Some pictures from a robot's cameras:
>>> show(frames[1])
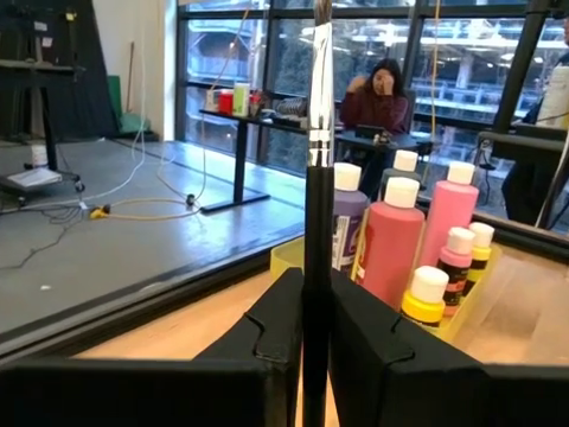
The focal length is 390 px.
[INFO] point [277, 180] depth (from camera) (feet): 13.3
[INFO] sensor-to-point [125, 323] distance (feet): 1.2
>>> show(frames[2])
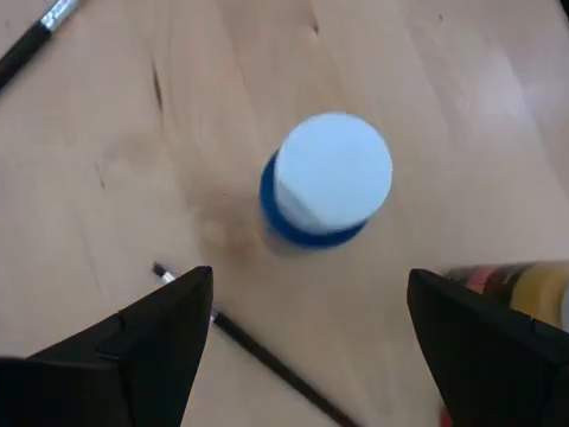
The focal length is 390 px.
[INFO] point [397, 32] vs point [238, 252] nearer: point [238, 252]
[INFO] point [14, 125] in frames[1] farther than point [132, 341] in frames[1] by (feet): 11.6
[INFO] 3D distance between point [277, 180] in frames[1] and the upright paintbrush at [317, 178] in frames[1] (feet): 13.1
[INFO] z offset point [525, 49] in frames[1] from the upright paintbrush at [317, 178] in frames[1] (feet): 3.2
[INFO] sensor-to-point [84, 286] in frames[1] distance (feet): 6.2
